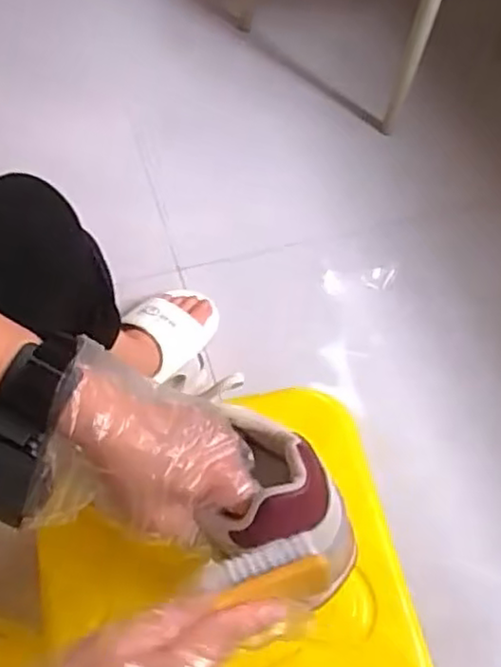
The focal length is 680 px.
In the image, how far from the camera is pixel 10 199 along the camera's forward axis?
52.4 cm

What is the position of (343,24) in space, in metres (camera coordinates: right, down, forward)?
(0.176, -0.587, 1.258)

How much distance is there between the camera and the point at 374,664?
0.475m

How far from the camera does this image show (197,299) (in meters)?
0.921

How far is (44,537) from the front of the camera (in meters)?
0.474

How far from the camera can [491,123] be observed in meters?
1.438

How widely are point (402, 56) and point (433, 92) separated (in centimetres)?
22.5

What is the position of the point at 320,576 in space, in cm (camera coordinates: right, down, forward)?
(3.6, 12.6, 36.0)

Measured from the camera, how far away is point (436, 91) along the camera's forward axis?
1439 millimetres

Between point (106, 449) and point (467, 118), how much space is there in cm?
134.7

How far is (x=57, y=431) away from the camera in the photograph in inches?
13.64

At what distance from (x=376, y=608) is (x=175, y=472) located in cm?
22.1

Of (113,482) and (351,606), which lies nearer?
(113,482)

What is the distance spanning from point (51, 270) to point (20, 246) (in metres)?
0.032

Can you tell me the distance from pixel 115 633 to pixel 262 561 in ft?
0.291

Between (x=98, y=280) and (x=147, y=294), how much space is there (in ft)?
1.232

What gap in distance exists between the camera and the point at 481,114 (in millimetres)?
1441

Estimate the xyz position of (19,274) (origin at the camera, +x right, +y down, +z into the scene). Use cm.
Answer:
(-19.4, -5.0, 56.2)

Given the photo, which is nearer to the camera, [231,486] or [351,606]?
[231,486]

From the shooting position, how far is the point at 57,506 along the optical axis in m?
0.354

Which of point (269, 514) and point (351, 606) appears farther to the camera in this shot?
point (351, 606)
